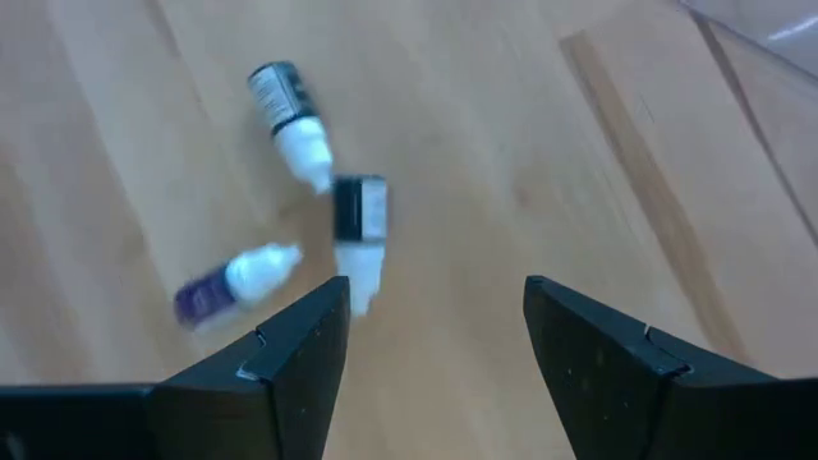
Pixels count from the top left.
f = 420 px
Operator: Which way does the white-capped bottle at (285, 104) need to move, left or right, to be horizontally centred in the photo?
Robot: Right.
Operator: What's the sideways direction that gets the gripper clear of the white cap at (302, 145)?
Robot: Right.
